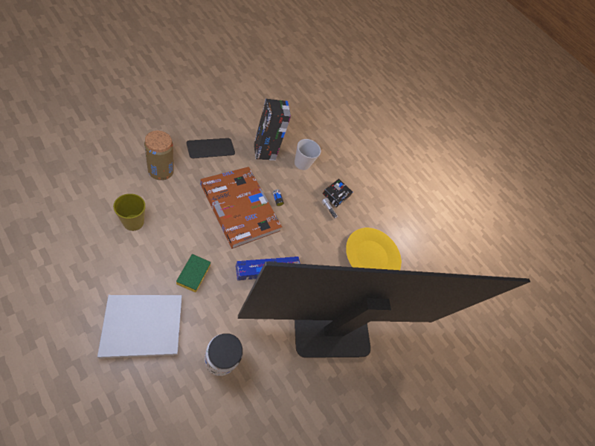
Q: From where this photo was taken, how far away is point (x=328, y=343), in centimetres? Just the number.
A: 95.6
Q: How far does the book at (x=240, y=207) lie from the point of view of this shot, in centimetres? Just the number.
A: 106.7
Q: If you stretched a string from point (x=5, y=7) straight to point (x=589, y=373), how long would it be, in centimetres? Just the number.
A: 236.8
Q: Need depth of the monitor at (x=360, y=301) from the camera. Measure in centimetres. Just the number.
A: 77.5
